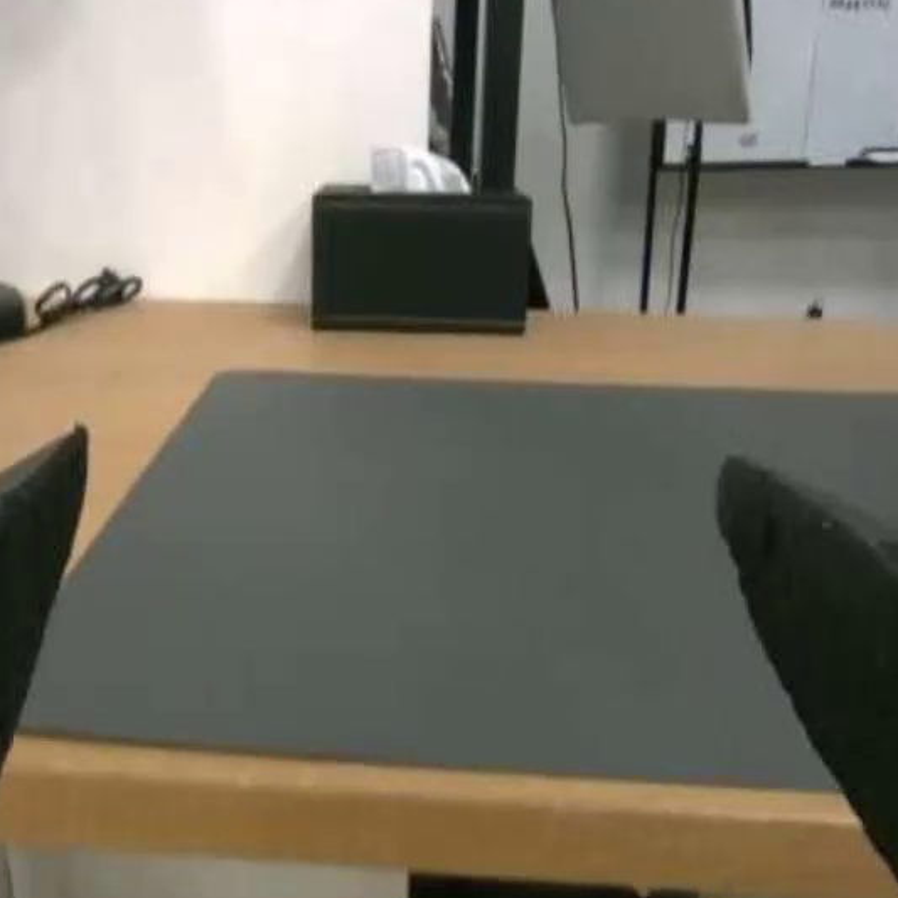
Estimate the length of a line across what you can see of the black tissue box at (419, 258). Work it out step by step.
Physical size ≈ 19.8 cm
Endpoints: (314, 256), (528, 261)
Size in the image = √((528 − 314)² + (261 − 256)²) = 214 px
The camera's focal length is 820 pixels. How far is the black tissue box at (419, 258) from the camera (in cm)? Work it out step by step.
Depth = focal length × physical size / size in the image = 820 × 19.8 / 214 = 75.9 cm
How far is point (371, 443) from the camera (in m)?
0.524
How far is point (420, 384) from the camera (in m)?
0.627
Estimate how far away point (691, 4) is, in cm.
169.6
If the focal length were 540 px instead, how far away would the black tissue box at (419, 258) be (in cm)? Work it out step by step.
Depth = focal length × physical size / size in the image = 540 × 19.8 / 214 = 50.0 cm
